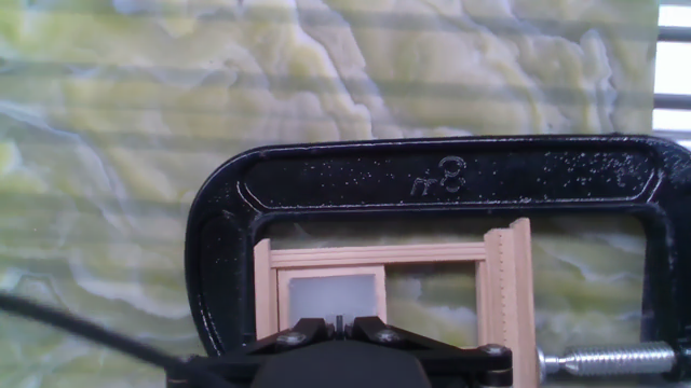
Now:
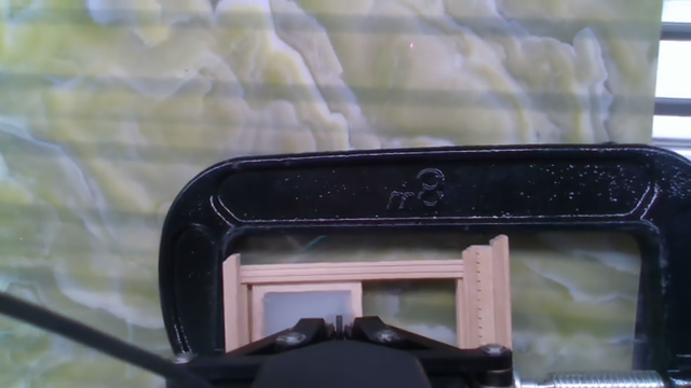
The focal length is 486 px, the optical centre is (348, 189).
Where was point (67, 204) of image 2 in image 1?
[85, 193]
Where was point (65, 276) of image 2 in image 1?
[81, 267]
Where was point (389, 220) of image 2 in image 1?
[414, 205]
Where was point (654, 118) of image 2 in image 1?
[654, 111]
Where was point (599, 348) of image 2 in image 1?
[609, 325]
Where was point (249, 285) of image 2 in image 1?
[277, 269]
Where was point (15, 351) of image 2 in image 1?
[25, 346]
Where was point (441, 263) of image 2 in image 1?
[462, 246]
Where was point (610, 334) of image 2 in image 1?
[619, 311]
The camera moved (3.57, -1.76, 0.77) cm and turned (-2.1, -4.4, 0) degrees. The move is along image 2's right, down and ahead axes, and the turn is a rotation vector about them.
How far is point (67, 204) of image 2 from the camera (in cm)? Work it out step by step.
Match in image 1: (85, 193)
Lens distortion: small
Without the rotation = (85, 193) rotated by (2.1, 4.4, 0) degrees = (131, 175)
Disparity in x = 131 − 67 = 64 px
Pixels from centre = 131 − 348 = -217 px
Depth = (focal length × move right − pixels from centre × move ahead) ÷ disparity = (486 × 3.57 − (-217) × 0.77) ÷ 64 = (1735.02 − (-167.09)) ÷ 64 = 1902.11 ÷ 64 = 29.7 cm
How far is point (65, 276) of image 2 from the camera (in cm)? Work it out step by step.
Match in image 1: (81, 267)
Lens distortion: small
Without the rotation = (81, 267) rotated by (2.1, 4.4, 0) degrees = (129, 246)
Disparity in x = 129 − 65 = 64 px
Pixels from centre = 129 − 348 = -219 px
Depth = (focal length × move right − pixels from centre × move ahead) ÷ disparity = (486 × 3.57 − (-219) × 0.77) ÷ 64 = (1735.02 − (-168.63)) ÷ 64 = 1903.65 ÷ 64 = 29.7 cm
